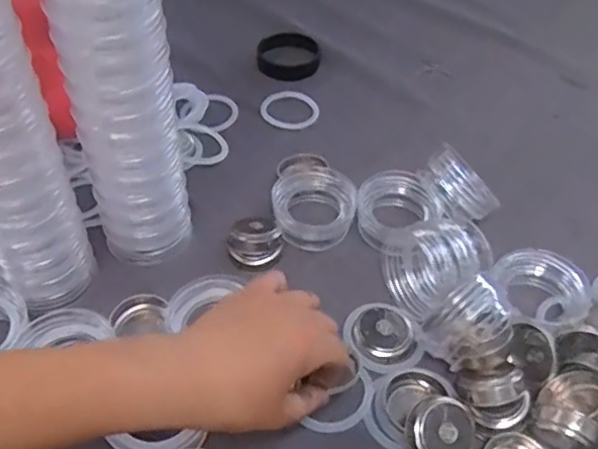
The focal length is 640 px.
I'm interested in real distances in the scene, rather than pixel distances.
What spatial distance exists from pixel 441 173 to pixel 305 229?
0.122 m

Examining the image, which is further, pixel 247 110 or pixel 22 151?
pixel 247 110

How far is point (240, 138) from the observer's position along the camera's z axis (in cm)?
62.3

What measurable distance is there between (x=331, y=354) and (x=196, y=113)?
34.8 centimetres

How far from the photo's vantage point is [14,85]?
35.2 cm

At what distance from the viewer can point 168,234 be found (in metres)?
0.500

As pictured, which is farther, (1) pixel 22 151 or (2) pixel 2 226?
(2) pixel 2 226

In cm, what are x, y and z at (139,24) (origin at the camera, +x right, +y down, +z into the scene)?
(-9.2, -11.6, 37.0)

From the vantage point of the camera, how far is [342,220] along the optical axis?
51.5cm

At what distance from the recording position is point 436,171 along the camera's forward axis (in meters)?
0.523

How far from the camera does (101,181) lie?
0.462 metres

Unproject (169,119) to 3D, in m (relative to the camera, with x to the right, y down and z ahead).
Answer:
(-0.088, -0.071, 0.430)

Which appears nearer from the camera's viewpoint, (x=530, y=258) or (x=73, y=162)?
(x=530, y=258)

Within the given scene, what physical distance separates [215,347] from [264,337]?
0.026 metres

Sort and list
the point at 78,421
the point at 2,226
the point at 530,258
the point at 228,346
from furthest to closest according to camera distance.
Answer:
the point at 530,258 → the point at 2,226 → the point at 228,346 → the point at 78,421

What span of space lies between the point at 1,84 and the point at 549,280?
1.306 ft

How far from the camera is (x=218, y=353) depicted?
33.4cm

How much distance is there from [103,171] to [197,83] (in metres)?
0.223

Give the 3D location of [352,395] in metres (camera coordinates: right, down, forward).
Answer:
(0.036, 0.115, 0.429)

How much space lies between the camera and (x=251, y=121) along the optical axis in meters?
0.641

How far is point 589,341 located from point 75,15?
39.9cm

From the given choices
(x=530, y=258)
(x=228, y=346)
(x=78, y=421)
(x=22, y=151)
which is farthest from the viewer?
(x=530, y=258)

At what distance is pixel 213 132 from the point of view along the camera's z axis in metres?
0.626
